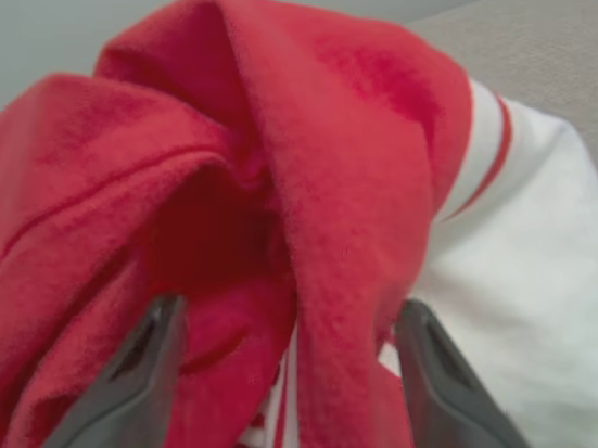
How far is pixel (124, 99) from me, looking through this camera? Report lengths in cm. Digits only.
10.0
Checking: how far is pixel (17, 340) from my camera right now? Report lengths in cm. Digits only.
9.2
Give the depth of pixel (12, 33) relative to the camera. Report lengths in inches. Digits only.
21.9
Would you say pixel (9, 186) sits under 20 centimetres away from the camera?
Yes.
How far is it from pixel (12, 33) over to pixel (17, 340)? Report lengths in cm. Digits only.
56.7
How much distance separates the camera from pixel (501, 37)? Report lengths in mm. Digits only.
414
